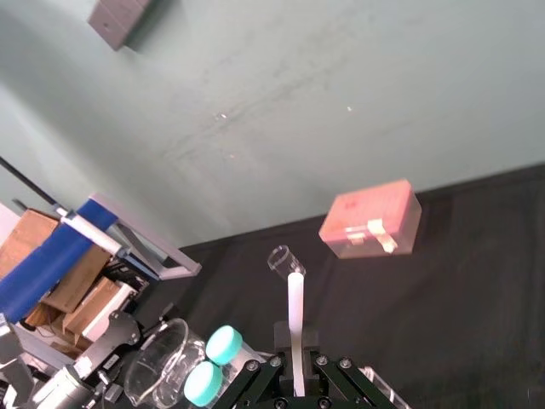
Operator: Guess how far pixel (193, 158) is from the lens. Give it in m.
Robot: Roughly 1.106 metres
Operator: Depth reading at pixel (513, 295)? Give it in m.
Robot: Roughly 0.306 metres
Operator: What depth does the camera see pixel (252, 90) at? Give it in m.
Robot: Roughly 0.822 metres
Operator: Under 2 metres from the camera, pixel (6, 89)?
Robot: Yes
